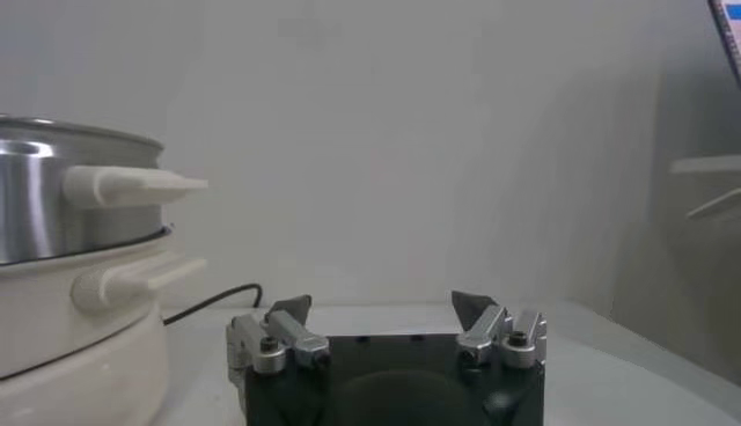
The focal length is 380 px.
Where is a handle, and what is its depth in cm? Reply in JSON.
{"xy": [101, 186], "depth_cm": 20.6}
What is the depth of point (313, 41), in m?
0.547
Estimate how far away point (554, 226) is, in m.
0.599
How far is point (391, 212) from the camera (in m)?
0.582
